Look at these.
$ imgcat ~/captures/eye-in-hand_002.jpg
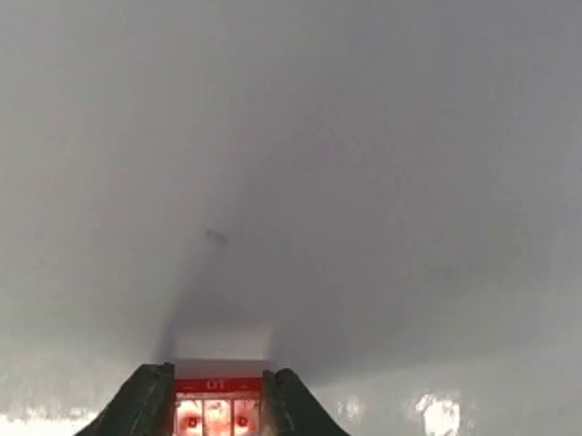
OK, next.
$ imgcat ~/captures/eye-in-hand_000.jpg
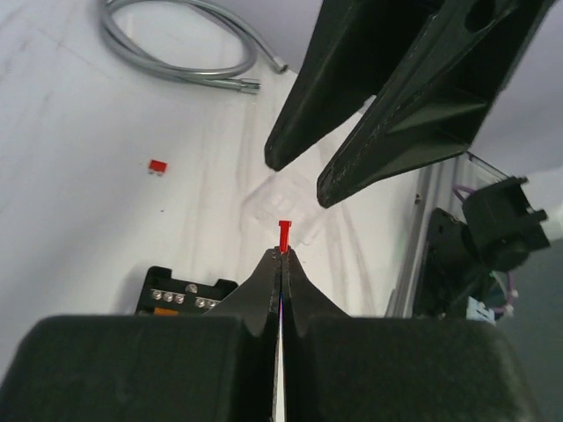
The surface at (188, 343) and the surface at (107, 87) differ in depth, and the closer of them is the surface at (188, 343).
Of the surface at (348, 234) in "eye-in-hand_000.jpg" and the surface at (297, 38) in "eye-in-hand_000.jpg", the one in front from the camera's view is the surface at (348, 234) in "eye-in-hand_000.jpg".
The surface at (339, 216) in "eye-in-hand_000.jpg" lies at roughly 0.47 meters from the camera.
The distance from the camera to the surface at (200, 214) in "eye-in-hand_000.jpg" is 0.40 meters.
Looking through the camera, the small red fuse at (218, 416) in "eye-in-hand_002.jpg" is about 0.15 meters away.
